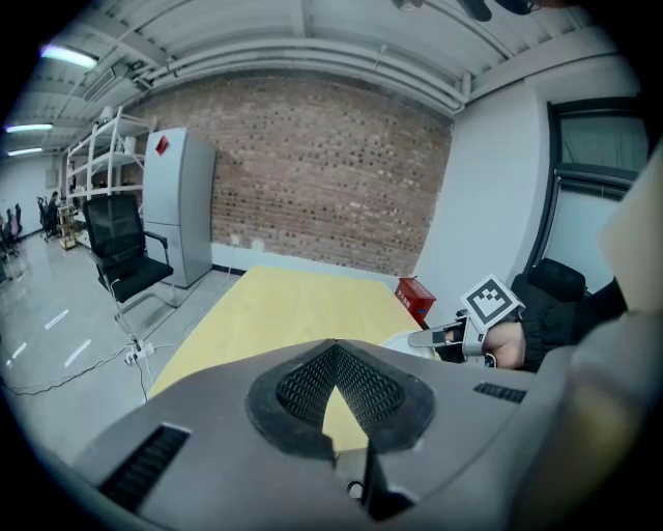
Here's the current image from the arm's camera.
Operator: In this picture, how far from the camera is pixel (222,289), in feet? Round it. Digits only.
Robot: 5
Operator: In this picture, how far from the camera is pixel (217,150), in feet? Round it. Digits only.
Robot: 4
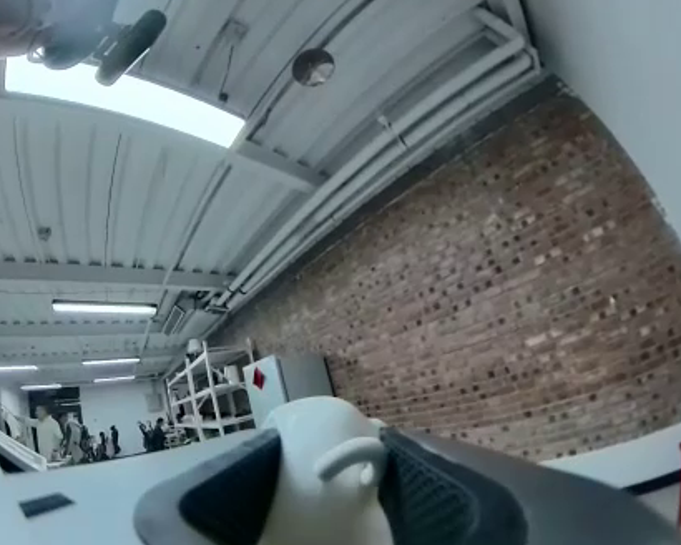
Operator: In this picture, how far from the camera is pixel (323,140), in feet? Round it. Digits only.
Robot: 6
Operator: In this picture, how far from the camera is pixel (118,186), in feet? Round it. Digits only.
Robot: 5
